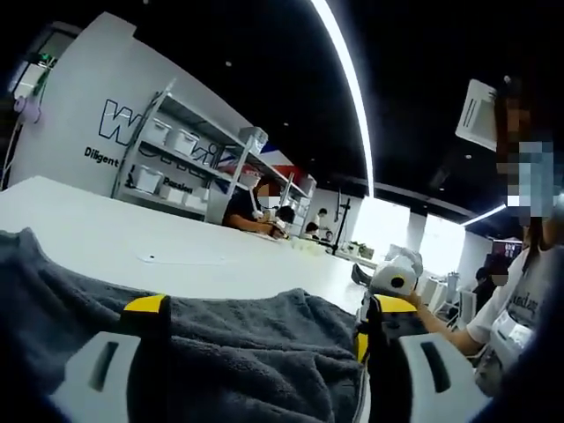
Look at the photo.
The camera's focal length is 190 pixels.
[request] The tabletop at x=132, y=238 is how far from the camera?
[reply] That's 35.8 centimeters.
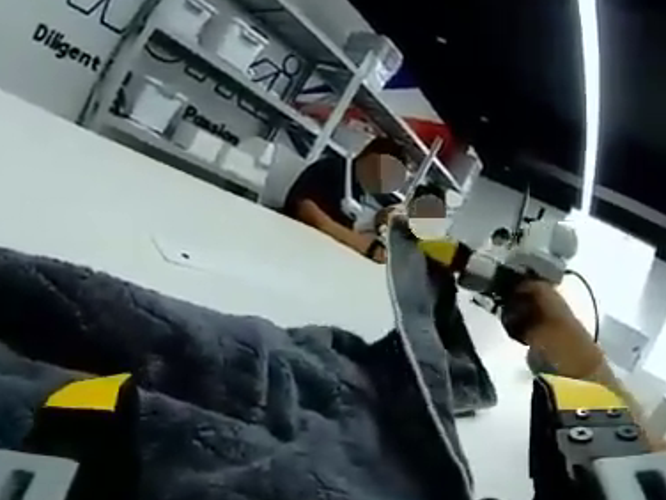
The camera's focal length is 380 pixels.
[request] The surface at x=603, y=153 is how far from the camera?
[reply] That's 374.1 centimeters.
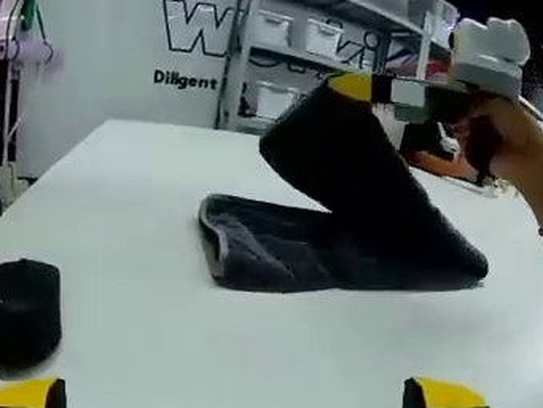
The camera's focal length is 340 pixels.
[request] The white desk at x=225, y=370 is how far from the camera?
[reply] That's 19.0 centimeters.
